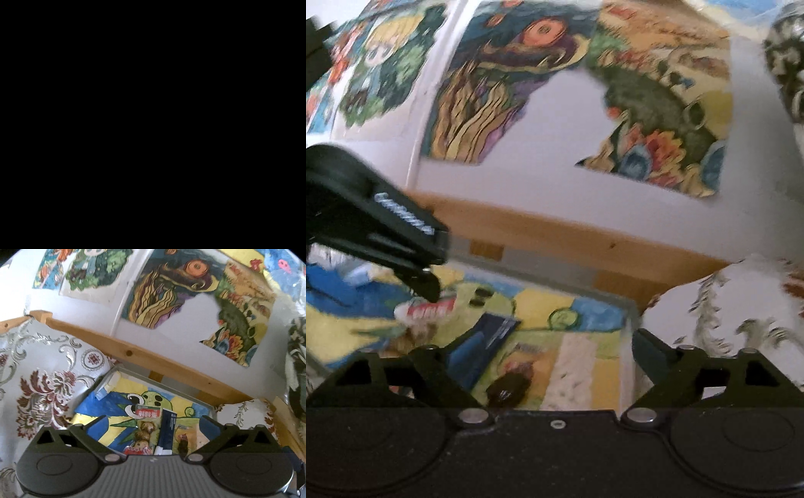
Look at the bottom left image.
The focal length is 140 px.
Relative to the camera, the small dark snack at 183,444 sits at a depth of 32.8 cm.
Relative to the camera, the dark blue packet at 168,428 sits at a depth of 35.9 cm.
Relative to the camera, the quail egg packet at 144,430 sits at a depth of 31.6 cm.
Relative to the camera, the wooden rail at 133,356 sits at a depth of 45.1 cm.
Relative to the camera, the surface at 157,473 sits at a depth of 4.8 cm.
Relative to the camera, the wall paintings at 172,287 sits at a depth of 40.4 cm.
